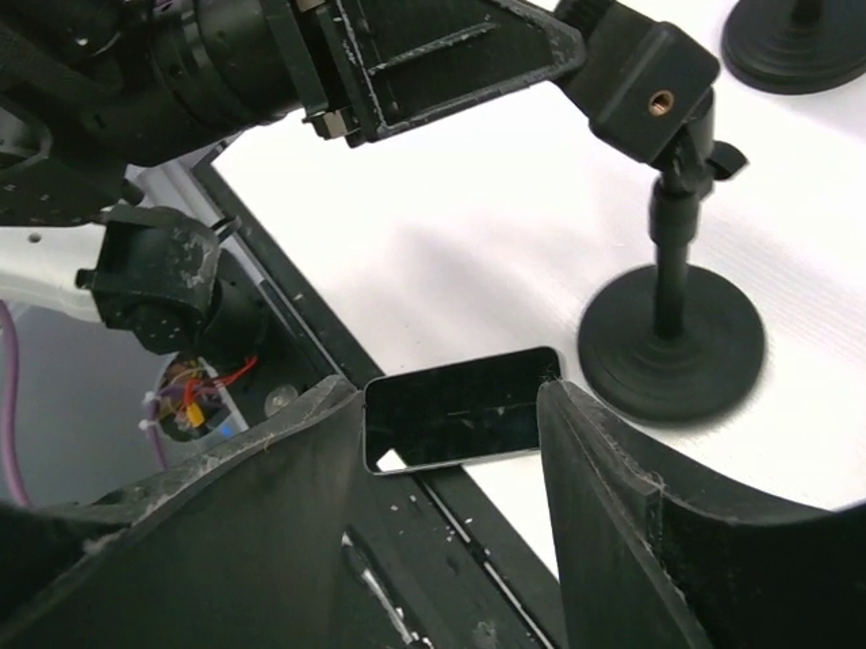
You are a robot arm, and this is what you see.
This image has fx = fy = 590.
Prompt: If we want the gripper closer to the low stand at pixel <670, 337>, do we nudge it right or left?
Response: right

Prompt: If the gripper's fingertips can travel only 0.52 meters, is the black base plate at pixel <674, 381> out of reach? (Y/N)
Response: N

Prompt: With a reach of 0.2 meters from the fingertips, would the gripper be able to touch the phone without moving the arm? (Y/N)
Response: N

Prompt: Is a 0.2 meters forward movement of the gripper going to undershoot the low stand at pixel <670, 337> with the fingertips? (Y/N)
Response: N

